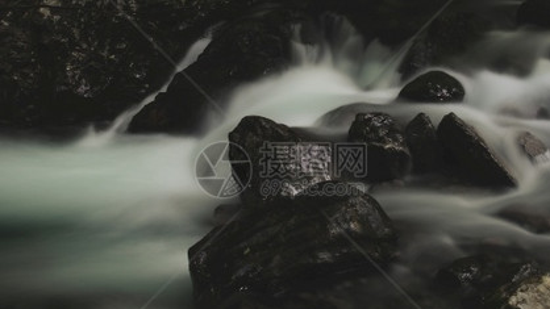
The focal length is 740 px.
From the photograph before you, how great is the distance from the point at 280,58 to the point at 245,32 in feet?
2.03

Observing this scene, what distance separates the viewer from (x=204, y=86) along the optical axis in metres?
9.98

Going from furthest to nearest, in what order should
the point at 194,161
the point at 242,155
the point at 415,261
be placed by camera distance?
the point at 194,161 > the point at 242,155 > the point at 415,261

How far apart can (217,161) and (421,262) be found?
311 cm

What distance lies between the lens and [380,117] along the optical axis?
785 cm

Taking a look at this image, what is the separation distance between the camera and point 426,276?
6.00 meters

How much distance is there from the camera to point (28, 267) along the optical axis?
22.2 ft

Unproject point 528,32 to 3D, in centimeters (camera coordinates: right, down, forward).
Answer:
(353, -170, 1031)

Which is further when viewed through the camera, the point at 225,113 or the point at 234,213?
the point at 225,113

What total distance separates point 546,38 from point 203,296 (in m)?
6.57

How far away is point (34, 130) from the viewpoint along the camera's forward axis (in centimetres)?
1023

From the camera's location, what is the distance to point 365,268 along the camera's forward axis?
6037 millimetres

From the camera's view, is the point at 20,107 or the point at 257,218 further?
the point at 20,107

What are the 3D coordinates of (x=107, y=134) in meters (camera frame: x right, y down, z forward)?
(-2.28, -0.27, 10.08)

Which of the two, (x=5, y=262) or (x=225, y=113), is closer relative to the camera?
(x=5, y=262)

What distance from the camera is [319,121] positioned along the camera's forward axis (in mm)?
8866

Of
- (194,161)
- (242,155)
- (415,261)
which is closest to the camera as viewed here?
(415,261)

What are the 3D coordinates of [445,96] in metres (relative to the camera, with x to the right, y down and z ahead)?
(2.05, -0.69, 8.89)

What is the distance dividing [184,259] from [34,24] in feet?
16.8

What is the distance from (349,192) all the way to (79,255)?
8.73 feet

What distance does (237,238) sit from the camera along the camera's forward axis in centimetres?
608

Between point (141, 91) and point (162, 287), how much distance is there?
15.6ft

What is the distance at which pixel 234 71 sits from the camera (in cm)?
999
